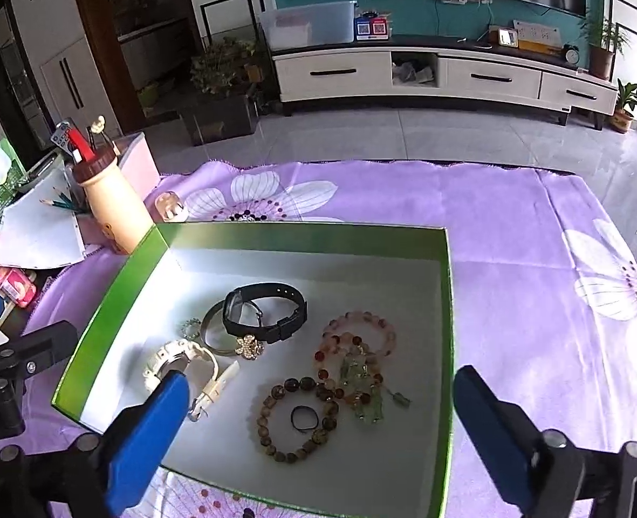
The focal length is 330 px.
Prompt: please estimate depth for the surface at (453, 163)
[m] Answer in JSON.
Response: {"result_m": 0.440}

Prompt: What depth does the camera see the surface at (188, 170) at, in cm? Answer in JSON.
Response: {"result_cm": 153.8}

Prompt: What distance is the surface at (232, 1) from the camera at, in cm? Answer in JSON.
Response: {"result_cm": 147.2}

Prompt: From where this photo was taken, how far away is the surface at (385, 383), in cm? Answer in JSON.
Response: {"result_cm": 23.5}

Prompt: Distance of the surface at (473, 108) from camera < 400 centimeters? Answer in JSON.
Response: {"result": true}

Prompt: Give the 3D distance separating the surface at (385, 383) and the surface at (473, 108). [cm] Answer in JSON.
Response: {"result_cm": 182.6}

